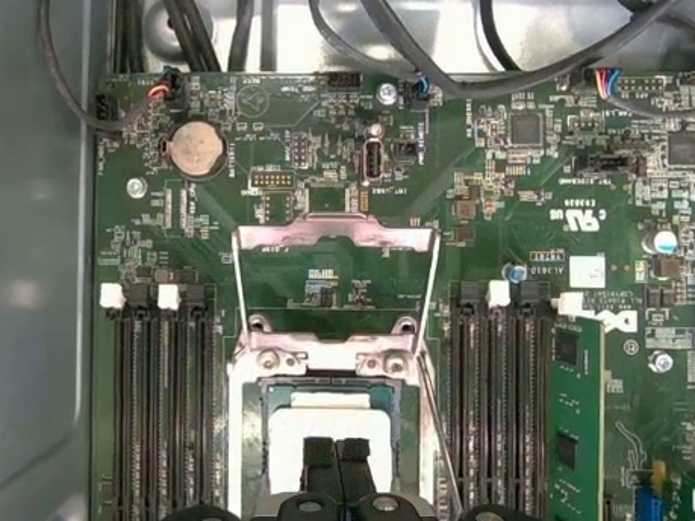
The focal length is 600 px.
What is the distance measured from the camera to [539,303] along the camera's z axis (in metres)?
0.221

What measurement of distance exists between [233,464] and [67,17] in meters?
0.171

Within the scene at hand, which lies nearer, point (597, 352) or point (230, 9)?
point (597, 352)

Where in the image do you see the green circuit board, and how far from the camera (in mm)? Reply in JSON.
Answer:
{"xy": [533, 227], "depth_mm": 228}

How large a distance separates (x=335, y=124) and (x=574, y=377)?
121 mm

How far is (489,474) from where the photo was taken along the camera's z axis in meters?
0.226

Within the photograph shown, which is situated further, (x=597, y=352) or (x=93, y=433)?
(x=93, y=433)

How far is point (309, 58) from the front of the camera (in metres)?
0.237

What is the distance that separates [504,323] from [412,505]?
0.382 feet

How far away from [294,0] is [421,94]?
0.071m

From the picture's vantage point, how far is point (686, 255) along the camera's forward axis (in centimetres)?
23.0

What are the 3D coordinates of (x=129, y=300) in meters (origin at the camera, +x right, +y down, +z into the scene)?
(-0.077, 0.014, 0.208)

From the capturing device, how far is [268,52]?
0.780 feet

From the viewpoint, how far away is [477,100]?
227 millimetres

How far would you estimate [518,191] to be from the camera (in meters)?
0.227

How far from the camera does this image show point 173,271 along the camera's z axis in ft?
0.731

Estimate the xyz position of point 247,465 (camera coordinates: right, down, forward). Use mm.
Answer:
(-37, 76, 223)

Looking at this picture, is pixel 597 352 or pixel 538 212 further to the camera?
pixel 538 212
